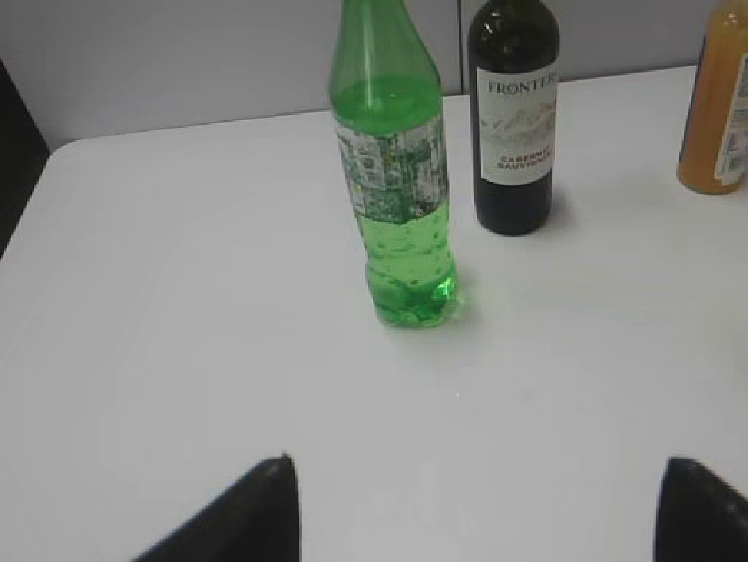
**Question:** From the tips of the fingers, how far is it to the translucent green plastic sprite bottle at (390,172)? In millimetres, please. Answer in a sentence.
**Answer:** The fingertips are 299 millimetres from the translucent green plastic sprite bottle at (390,172).

